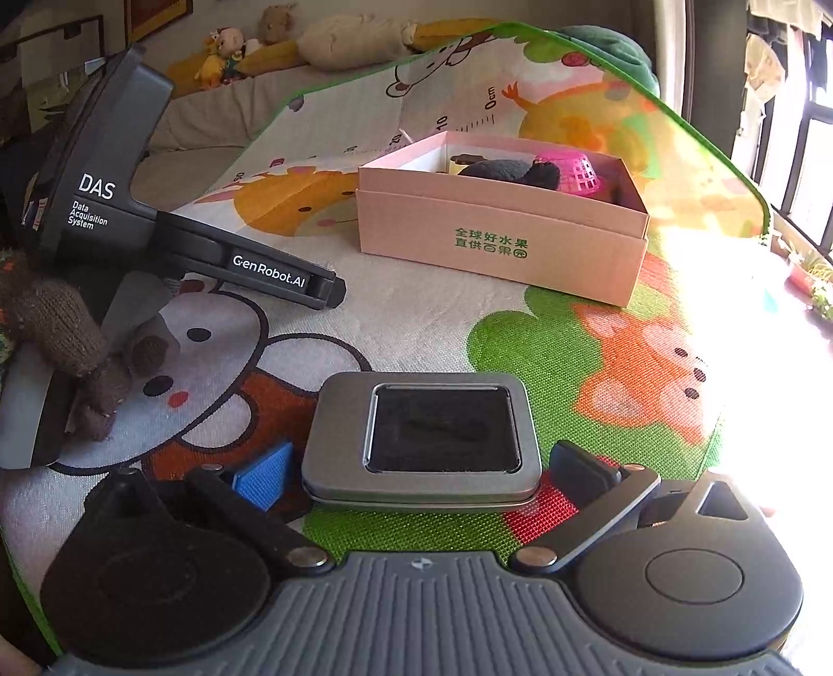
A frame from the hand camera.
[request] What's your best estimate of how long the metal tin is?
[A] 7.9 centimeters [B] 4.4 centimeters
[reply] A
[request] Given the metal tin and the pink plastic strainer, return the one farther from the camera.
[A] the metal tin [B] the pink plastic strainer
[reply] B
